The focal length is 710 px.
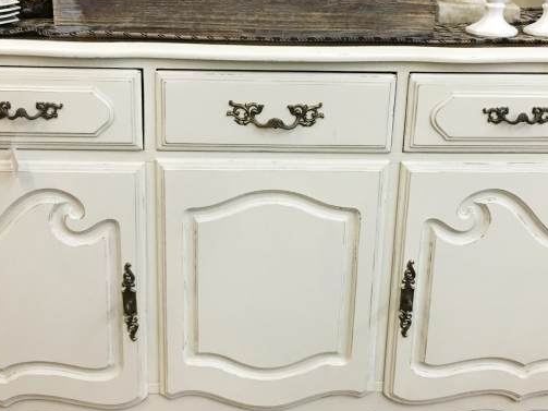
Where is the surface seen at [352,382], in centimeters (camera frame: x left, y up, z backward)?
(-16, -35, -144)

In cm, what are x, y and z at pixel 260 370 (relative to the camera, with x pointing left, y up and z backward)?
(3, -32, -143)

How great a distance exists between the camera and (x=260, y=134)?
49.4 inches

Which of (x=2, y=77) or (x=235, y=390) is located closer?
(x=2, y=77)

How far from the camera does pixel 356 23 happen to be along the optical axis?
124cm

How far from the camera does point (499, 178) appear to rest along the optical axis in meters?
1.31

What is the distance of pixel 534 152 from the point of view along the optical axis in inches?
51.3

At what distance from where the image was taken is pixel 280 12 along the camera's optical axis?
48.3 inches

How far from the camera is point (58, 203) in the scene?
4.24ft

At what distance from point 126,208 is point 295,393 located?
50 centimetres

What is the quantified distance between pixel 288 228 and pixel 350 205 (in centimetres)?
12

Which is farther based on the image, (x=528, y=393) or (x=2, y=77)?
(x=528, y=393)

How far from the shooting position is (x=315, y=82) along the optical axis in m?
1.23

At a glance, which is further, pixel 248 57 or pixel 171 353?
pixel 171 353

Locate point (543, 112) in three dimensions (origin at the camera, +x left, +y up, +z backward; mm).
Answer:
(-477, 164, -1257)

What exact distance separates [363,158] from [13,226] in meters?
0.65

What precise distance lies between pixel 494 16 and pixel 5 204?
0.94 meters

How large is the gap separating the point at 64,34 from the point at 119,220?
0.34 meters

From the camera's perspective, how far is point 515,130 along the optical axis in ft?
4.19

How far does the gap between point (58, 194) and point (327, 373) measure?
24.6 inches

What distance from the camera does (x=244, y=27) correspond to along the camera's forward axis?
1.23 m
